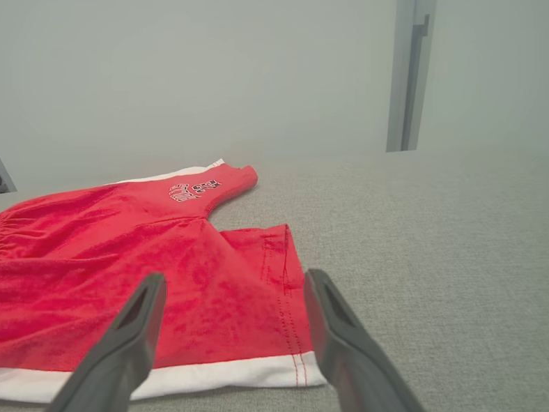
Let me know the depth of point 411,305. Report lengths in centimeters. No need to be exact.
23 cm.

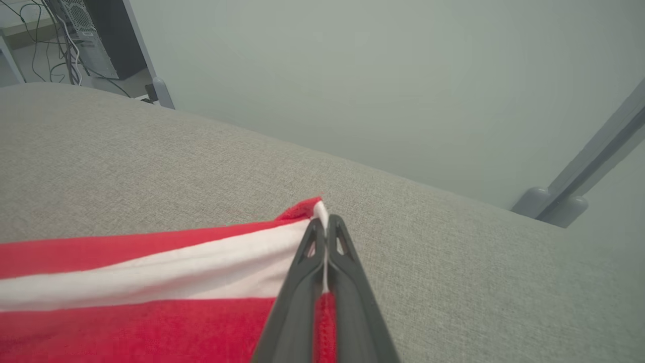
Let me know the depth of point 602,175. Report lengths in centimeters. No need to be exact.
38 cm.

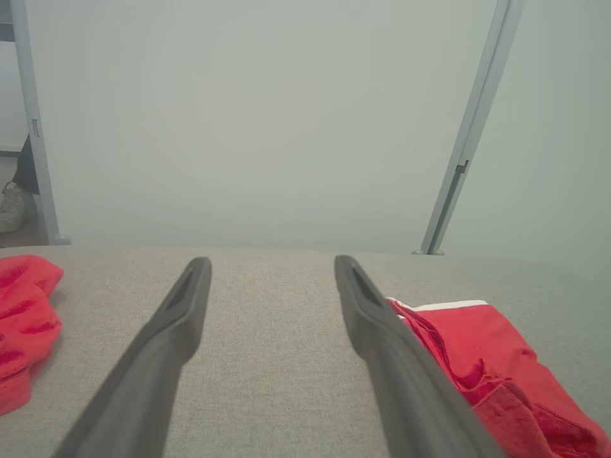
Let me know the depth of point 273,118. Report lengths in centimeters. No need to be exact.
69 cm.

